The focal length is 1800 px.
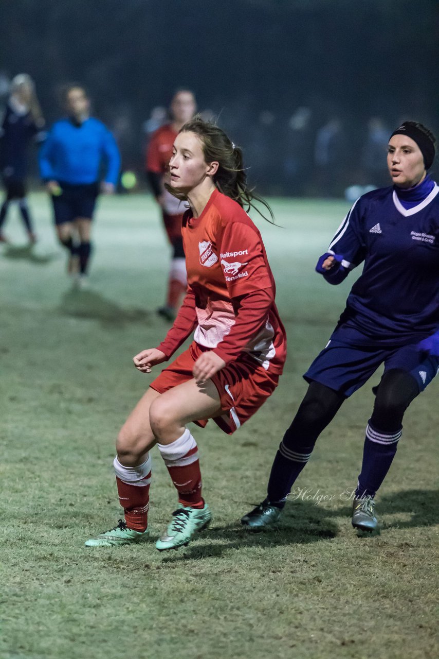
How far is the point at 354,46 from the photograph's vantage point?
52.6m

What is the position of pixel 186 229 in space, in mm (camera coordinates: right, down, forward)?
(-128, -390, 7074)

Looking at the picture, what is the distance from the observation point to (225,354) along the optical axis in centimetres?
646

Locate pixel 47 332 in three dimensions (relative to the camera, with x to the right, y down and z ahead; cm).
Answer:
(-157, 3, 1641)

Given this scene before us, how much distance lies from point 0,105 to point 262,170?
777 cm

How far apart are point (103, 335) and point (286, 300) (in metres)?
4.51

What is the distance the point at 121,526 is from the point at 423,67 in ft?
150

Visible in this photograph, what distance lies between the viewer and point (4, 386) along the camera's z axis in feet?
40.6

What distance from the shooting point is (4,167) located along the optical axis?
2697 centimetres

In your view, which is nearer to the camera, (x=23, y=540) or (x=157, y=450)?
(x=23, y=540)

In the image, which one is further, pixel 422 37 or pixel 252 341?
pixel 422 37

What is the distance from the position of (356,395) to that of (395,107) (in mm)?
40013

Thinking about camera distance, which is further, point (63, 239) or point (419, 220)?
point (63, 239)

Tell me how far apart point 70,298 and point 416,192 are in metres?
12.6

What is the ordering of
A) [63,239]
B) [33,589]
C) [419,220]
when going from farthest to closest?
1. [63,239]
2. [419,220]
3. [33,589]

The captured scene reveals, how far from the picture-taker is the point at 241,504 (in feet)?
27.2

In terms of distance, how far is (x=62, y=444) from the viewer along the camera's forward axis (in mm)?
9930

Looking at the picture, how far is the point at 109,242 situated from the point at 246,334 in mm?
23330

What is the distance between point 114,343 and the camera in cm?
1570

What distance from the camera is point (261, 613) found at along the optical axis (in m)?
5.89

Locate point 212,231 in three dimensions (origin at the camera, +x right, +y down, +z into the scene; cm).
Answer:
(-3, -37, 678)

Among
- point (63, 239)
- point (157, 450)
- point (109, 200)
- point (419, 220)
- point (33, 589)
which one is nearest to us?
point (33, 589)

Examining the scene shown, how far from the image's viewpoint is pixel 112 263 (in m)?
25.3
